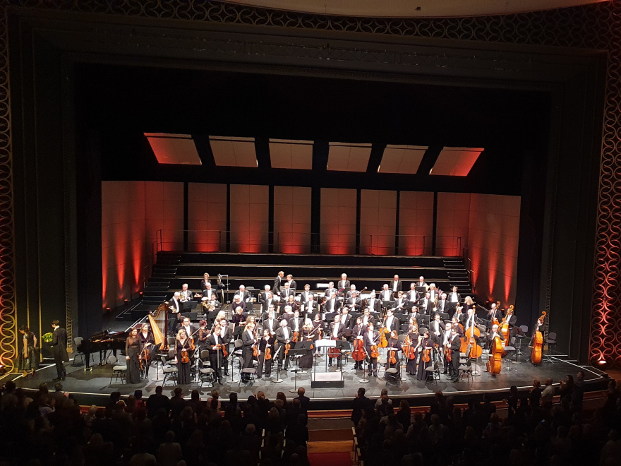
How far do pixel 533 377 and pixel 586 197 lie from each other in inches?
168

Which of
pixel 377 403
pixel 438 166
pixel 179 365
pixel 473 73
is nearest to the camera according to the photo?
pixel 377 403

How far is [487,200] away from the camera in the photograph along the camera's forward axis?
61.0 ft

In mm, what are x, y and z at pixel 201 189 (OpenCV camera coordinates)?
(-3753, -1493, 19334)

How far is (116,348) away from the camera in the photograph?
36.3ft

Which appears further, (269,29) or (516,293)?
(516,293)

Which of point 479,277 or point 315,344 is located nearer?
point 315,344

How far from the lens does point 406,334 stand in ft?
37.1

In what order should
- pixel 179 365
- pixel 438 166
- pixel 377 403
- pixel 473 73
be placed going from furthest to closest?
pixel 438 166
pixel 473 73
pixel 179 365
pixel 377 403

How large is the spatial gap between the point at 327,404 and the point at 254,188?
10717 millimetres

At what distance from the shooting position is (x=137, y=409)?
24.9 ft

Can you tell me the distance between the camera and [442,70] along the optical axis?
40.8 feet

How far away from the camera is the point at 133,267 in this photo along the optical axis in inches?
683

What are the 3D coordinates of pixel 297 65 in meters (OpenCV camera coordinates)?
(-0.28, -3.61, 12.14)

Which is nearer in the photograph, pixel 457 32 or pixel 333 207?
pixel 457 32

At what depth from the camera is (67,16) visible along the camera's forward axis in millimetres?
11032

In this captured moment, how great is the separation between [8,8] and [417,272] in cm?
1345

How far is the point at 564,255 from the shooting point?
42.8 ft

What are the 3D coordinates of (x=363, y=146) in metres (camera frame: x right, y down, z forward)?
(1.62, -2.66, 17.36)

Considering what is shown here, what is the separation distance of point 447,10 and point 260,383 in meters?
8.34

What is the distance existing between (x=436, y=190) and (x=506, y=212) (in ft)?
7.69

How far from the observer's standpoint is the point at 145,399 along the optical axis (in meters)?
9.87

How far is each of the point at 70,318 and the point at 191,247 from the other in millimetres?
7571
